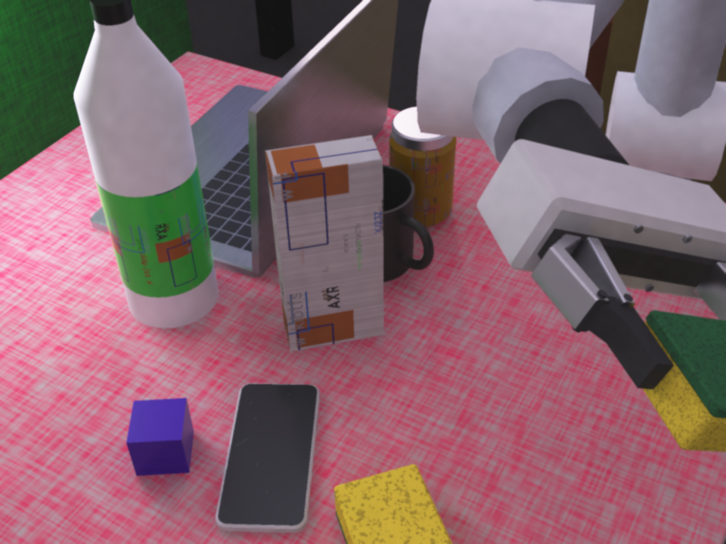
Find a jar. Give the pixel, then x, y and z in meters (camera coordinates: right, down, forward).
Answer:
(424, 166), at (0.062, -0.106, 0.915)

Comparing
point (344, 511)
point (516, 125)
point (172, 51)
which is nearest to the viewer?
point (516, 125)

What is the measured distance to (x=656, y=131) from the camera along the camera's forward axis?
832 millimetres

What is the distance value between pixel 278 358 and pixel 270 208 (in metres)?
0.15

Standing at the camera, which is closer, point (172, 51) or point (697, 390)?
point (697, 390)

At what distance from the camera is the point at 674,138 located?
32.72 inches

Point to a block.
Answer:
(160,437)

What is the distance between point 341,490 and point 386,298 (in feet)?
0.83

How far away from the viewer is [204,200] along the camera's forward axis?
3.264ft

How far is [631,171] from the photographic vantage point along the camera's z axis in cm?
49.1

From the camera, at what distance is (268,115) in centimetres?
80.0

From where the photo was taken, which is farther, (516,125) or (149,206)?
(149,206)

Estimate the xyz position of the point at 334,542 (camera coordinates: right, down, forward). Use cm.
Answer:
(-2.1, 20.5, 69.1)

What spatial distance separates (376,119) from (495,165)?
150mm

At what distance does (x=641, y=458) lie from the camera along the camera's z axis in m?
0.74

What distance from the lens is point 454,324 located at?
0.86 meters

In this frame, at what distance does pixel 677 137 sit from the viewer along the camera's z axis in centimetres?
83.0

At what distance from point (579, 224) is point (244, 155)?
2.212 feet

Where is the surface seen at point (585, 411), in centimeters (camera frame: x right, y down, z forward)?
(19.0, 11.9, 78.1)
